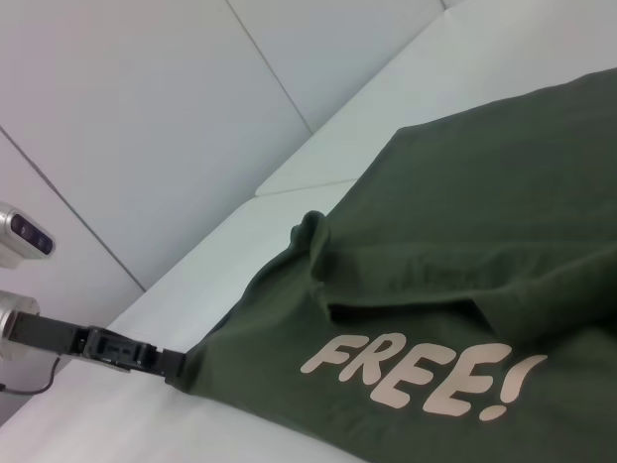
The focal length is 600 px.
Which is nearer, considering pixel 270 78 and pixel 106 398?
pixel 106 398

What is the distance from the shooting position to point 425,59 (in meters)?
1.029

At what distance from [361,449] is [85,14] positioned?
2.534 ft

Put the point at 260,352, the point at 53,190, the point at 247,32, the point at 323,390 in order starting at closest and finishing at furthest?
the point at 323,390, the point at 260,352, the point at 53,190, the point at 247,32

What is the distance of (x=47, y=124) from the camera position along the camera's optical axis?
84.8 cm

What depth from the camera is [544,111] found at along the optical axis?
0.574m

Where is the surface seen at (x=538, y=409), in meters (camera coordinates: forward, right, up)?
(0.286, 0.109, -0.085)

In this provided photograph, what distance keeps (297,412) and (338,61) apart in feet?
2.751

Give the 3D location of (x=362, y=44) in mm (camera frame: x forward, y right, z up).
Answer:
(1143, 102, 355)

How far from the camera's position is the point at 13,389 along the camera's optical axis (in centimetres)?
82.6

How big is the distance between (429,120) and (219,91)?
0.388 metres

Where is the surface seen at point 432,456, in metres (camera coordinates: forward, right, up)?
(0.301, 0.062, -0.113)

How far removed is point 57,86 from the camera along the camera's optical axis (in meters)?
0.855

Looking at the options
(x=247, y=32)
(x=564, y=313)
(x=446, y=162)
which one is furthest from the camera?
(x=247, y=32)

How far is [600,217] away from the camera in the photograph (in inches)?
15.19

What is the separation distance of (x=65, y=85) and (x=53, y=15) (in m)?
0.097

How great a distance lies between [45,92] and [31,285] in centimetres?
26.7

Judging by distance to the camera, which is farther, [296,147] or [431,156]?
[296,147]

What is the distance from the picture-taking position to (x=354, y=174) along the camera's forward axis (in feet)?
2.470

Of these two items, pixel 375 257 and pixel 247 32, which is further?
pixel 247 32

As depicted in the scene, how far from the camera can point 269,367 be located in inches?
18.62

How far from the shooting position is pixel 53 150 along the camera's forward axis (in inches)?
33.60

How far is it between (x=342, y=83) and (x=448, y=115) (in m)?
0.433
